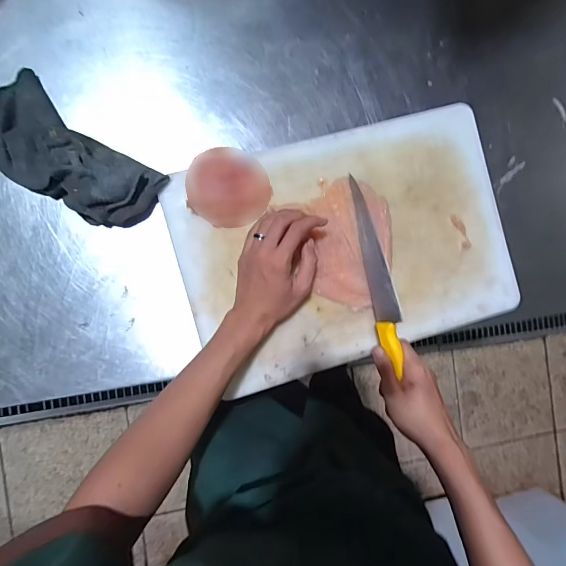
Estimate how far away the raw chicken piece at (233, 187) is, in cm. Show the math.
Edge pixels: (185, 187), (272, 188)
Actual size: about 10.9 cm
Apparent size = sqrt((272 - 185)^2 + (188 - 187)^2) = 87 px
Focal length: about 370 px
Depth = focal length * actual size / apparent size = 370 * 10.9 / 87 = 46.4 cm
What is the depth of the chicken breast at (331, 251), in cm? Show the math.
Edge pixels: (326, 186), (371, 305)
Actual size: about 16.8 cm
Apparent size = sqrt((371 - 326)^2 + (305 - 186)^2) = 127 px
Depth = focal length * actual size / apparent size = 370 * 16.8 / 127 = 48.9 cm
